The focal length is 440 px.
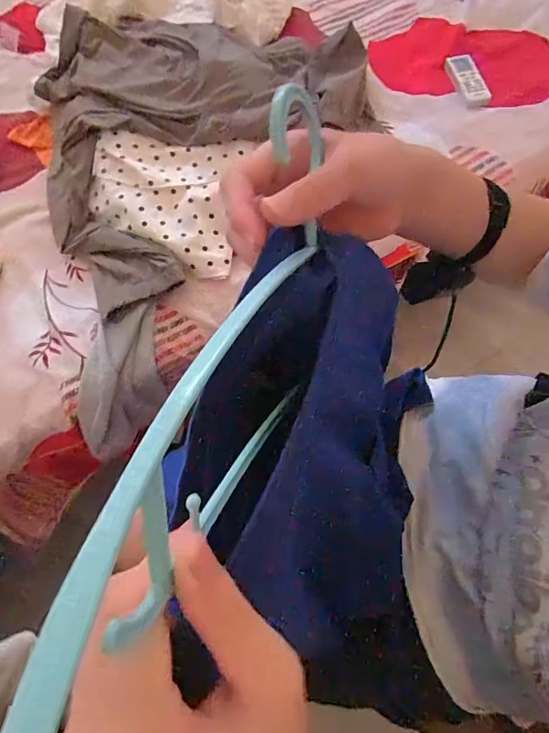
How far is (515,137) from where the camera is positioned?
0.73 meters

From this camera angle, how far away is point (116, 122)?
65.6 centimetres

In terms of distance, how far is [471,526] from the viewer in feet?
1.31

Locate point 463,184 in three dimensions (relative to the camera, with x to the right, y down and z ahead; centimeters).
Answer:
(14.6, -14.2, 31.5)

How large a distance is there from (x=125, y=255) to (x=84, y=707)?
59.1 centimetres

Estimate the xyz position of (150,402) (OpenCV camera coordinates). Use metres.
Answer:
(-0.178, 0.048, 0.658)

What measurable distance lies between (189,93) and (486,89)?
1.790ft

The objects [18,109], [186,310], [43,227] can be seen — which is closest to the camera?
[186,310]

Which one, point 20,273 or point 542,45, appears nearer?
point 20,273

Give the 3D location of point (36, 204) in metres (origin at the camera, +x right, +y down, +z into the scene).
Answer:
(-0.397, -0.277, 0.740)

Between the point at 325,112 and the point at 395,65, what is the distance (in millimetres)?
208

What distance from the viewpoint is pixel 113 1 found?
0.81m

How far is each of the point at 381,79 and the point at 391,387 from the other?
25.02 inches

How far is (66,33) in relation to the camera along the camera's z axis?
672 millimetres

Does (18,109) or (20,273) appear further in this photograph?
(18,109)

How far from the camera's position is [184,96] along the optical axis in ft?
2.19

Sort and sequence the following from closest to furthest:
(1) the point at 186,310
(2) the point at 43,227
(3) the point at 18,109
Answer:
1. (1) the point at 186,310
2. (2) the point at 43,227
3. (3) the point at 18,109

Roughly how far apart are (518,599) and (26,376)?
62.3 centimetres

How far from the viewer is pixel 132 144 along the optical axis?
0.66 metres

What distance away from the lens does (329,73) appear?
2.378 feet

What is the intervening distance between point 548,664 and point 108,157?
2.519ft

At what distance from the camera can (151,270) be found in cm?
62.6

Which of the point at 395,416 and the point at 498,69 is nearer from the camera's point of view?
the point at 395,416
